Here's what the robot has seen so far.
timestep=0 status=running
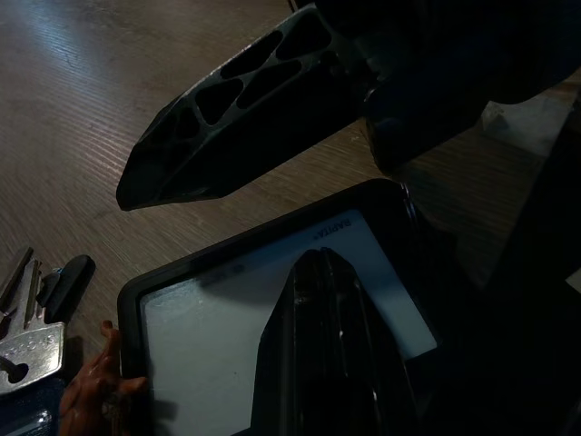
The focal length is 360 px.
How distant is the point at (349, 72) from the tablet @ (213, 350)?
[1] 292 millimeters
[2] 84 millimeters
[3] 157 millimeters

2

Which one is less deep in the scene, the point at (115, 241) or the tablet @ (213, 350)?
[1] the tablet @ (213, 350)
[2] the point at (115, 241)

1

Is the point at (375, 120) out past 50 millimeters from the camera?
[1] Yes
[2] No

1

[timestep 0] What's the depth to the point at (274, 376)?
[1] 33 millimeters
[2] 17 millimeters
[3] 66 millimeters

3

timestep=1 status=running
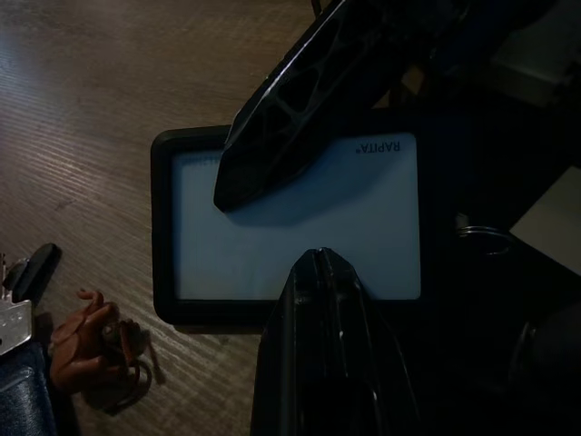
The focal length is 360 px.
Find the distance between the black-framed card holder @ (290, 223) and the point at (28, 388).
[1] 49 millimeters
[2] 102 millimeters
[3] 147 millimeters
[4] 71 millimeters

2

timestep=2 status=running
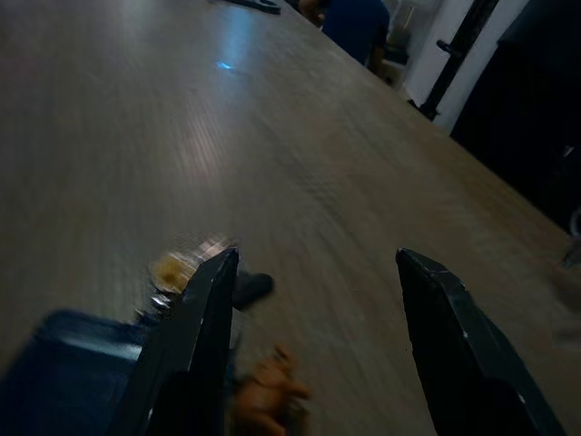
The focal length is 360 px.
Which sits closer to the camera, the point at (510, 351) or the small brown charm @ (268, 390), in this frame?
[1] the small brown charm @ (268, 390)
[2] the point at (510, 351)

2

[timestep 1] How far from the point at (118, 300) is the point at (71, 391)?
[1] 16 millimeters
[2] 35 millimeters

2

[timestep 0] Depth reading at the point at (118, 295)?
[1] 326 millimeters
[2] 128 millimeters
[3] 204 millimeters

2

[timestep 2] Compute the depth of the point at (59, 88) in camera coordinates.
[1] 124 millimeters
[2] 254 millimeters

2

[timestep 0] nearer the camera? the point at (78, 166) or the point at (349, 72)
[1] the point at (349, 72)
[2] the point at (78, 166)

1

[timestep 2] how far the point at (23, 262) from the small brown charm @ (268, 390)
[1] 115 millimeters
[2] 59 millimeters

1

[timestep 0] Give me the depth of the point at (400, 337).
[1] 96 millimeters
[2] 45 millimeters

1

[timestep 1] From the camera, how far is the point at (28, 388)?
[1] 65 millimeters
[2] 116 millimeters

2

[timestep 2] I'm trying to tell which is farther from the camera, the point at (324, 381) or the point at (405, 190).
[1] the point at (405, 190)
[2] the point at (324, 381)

1

